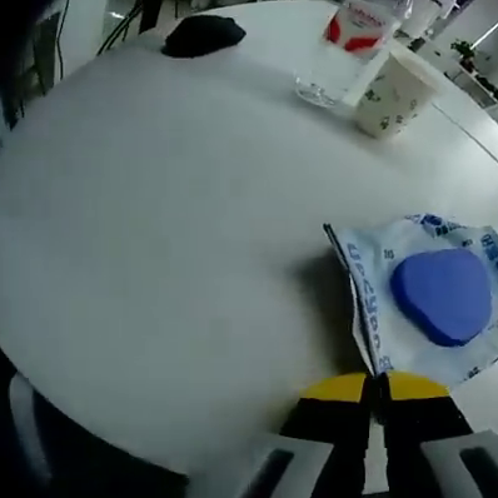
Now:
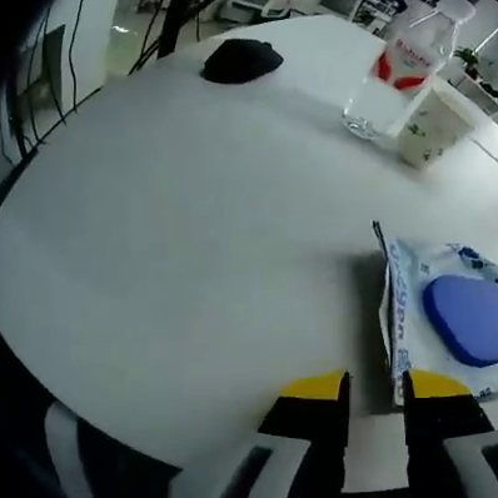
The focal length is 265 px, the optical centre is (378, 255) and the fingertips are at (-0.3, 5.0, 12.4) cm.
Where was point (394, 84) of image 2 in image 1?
[345, 46]
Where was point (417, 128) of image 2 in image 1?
[372, 93]
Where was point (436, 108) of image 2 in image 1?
[393, 71]
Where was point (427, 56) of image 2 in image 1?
[378, 16]
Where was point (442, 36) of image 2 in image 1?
out of view
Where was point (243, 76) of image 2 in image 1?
[202, 51]
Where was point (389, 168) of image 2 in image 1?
[345, 138]
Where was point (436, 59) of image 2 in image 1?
[390, 19]
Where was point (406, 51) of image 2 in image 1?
[355, 12]
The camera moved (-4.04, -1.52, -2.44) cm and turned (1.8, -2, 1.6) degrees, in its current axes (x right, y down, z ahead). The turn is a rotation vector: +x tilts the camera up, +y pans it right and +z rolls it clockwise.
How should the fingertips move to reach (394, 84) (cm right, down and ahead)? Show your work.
Match in image 1: (345, 46)
Lens distortion: too large to triangulate
Depth by eye ≈ 19.9 cm
Right of the camera ≈ 1.5 cm
Down from the camera ≈ -15.2 cm
From the fingertips = (right, down, depth) − fingertips = (1.5, -15.2, 19.9) − (-0.3, 5.0, 12.4) = (1.8, -20.2, 7.5) cm
Between the fingers? no
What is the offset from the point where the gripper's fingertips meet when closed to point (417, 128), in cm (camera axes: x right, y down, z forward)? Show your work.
Match in image 1: (372, 93)
Lens distortion: too large to triangulate
Depth by eye ≈ 24.4 cm
Right of the camera ≈ 4.0 cm
Down from the camera ≈ -12.9 cm
From the fingertips = (right, down, depth) − fingertips = (4.0, -12.9, 24.4) − (-0.3, 5.0, 12.4) = (4.3, -17.9, 12.0) cm
Between the fingers? no
